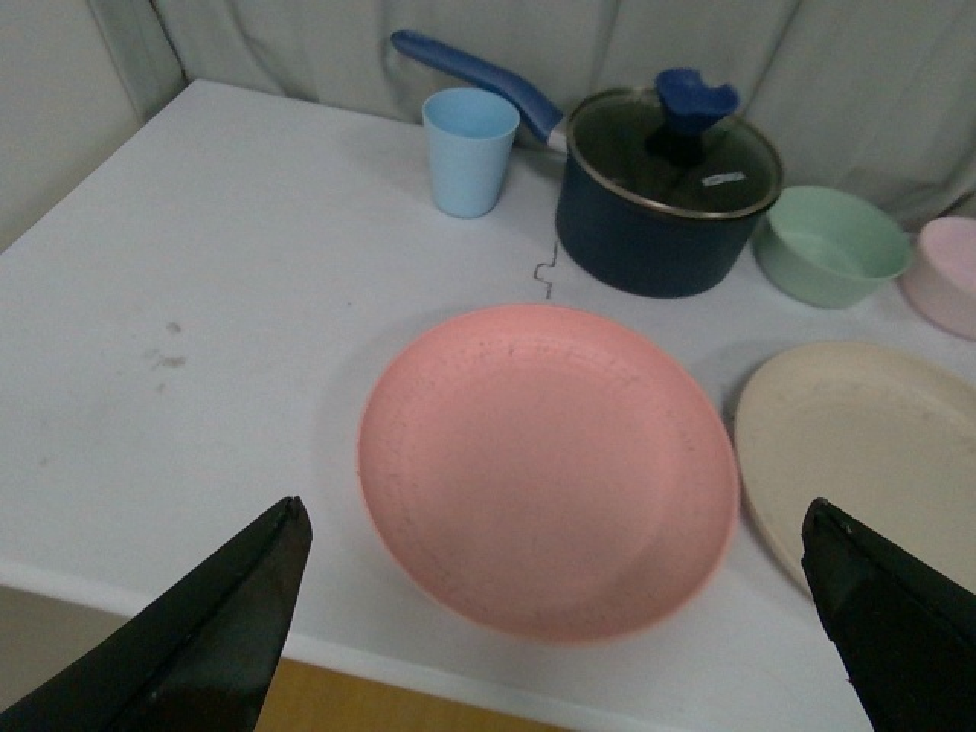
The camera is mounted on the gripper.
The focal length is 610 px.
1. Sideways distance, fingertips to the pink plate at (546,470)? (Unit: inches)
right 1 inch
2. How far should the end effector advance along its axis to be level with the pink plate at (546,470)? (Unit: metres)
0.22 metres
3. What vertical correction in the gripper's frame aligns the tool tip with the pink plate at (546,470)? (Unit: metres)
down 0.17 metres
